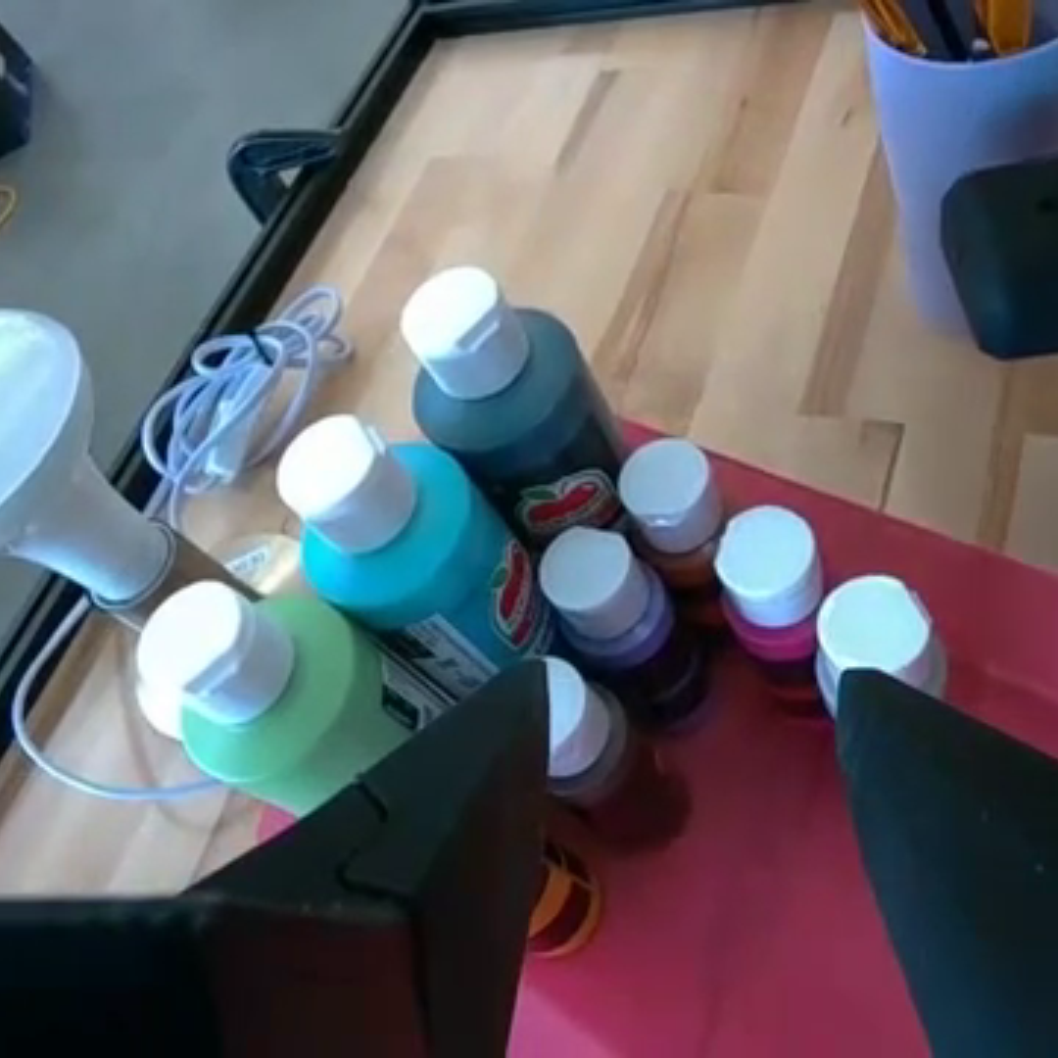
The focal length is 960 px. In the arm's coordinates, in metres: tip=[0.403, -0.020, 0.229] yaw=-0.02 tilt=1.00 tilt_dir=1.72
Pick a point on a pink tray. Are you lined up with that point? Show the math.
Pink tray: at (739, 968)
Spot straight below the gripper: (830, 1024)
Gap right in the picture ~ -0.026 m
Gap up in the picture ~ 0.016 m
Picture right, in the arm's axes = (cos(yaw), sin(yaw)) = (cos(-0.02), sin(-0.02)) = (1.000, -0.020)
Picture up, in the arm's axes = (-sin(yaw), cos(yaw)) = (0.020, 1.000)
Move = gap right * picture right + gap up * picture up = -0.026 * (1.000, -0.020) + 0.016 * (0.020, 1.000) = (-0.026, 0.017) m
Target = tip + move = (0.403, -0.020) + (-0.026, 0.017) = (0.377, -0.003) m
Distance to move = sqrt((-0.026)**2 + 0.017**2) = 0.031 m
Lined up (within 0.02 m)? 0.031 >= 0.02, so no
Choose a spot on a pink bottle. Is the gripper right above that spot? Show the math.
Pink bottle: at (765, 556)
Spot straight below the gripper: (830, 1024)
Gap right in the picture ~ 0.003 m
Gap up in the picture ~ 0.094 m
Picture right, in the arm's axes = (cos(yaw), sin(yaw)) = (cos(-0.02), sin(-0.02)) = (1.000, -0.020)
Picture up, in the arm's axes = (-sin(yaw), cos(yaw)) = (0.020, 1.000)
Move = gap right * picture right + gap up * picture up = 0.003 * (1.000, -0.020) + 0.094 * (0.020, 1.000) = (0.005, 0.094) m
Target = tip + move = (0.403, -0.020) + (0.005, 0.094) = (0.408, 0.074) m
Distance to move = sqrt(0.005**2 + 0.094**2) = 0.094 m
Lined up (within 0.02 m)? 0.094 >= 0.02, so no
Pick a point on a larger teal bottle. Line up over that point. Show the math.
Larger teal bottle: at (412, 559)
Spot straight below the gripper: (830, 1024)
Gap right in the picture ~ -0.082 m
Gap up in the picture ~ 0.086 m
Picture right, in the arm's axes = (cos(yaw), sin(yaw)) = (cos(-0.02), sin(-0.02)) = (1.000, -0.020)
Picture up, in the arm's axes = (-sin(yaw), cos(yaw)) = (0.020, 1.000)
Move = gap right * picture right + gap up * picture up = -0.082 * (1.000, -0.020) + 0.086 * (0.020, 1.000) = (-0.080, 0.088) m
Target = tip + move = (0.403, -0.020) + (-0.080, 0.088) = (0.323, 0.068) m
Distance to move = sqrt((-0.080)**2 + 0.088**2) = 0.119 m
Lined up before moving (within 0.02 m)? 0.119 >= 0.02, so no
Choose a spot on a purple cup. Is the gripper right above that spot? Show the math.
Purple cup: at (974, 116)
Spot straight below the gripper: (830, 1024)
Gap right in the picture ~ 0.083 m
Gap up in the picture ~ 0.228 m
Picture right, in the arm's axes = (cos(yaw), sin(yaw)) = (cos(-0.02), sin(-0.02)) = (1.000, -0.020)
Picture up, in the arm's axes = (-sin(yaw), cos(yaw)) = (0.020, 1.000)
Move = gap right * picture right + gap up * picture up = 0.083 * (1.000, -0.020) + 0.228 * (0.020, 1.000) = (0.088, 0.226) m
Target = tip + move = (0.403, -0.020) + (0.088, 0.226) = (0.491, 0.206) m
Distance to move = sqrt(0.088**2 + 0.226**2) = 0.243 m
Lined up (within 0.02 m)? 0.243 >= 0.02, so no
